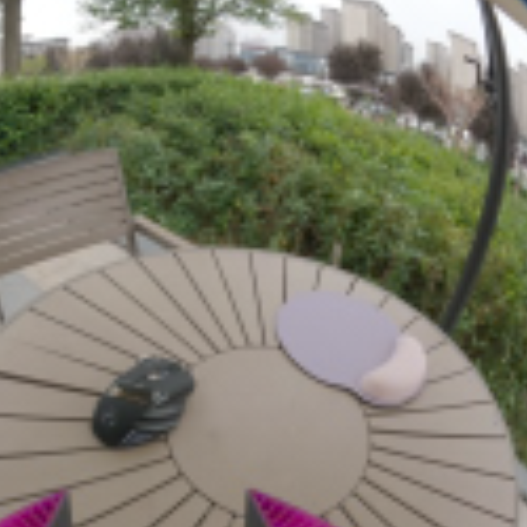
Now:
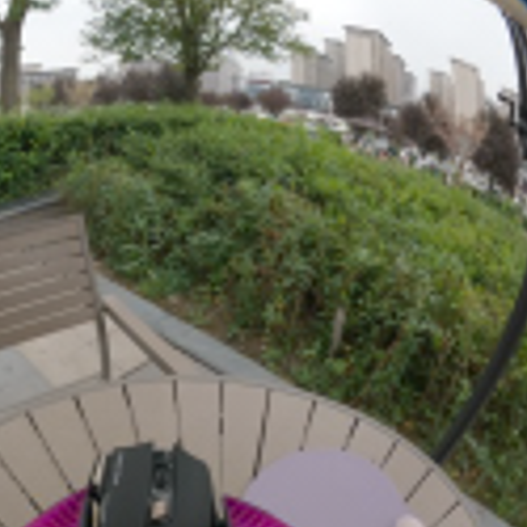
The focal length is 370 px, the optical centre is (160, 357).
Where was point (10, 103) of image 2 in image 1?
[13, 70]
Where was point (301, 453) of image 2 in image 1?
[315, 294]
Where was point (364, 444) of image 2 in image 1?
[363, 294]
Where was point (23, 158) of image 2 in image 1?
[31, 119]
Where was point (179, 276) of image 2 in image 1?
[186, 220]
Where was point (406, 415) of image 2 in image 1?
hidden
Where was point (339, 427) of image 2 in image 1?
[342, 282]
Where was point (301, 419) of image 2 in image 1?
[311, 278]
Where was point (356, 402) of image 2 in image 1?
hidden
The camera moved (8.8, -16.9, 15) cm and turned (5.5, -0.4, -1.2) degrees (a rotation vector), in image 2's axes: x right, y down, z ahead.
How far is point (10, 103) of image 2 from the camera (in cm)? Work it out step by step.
In image 1: (13, 70)
Lens distortion: too large to triangulate
Depth ≈ 326.4 cm
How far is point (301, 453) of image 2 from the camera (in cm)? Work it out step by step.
In image 1: (315, 294)
Lens distortion: too large to triangulate
Depth ≈ 44.2 cm
